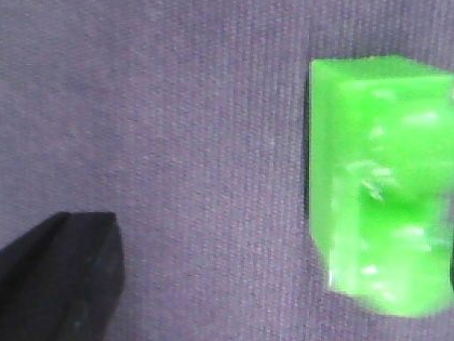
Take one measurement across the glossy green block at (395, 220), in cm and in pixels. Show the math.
True size ≈ 7.7 cm
Endpoints: (394, 314), (398, 56)
Size in the image = √((398 - 394)² + (314 - 56)²) = 258 px
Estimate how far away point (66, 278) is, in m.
0.087
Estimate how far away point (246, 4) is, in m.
0.183
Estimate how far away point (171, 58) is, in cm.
18.8
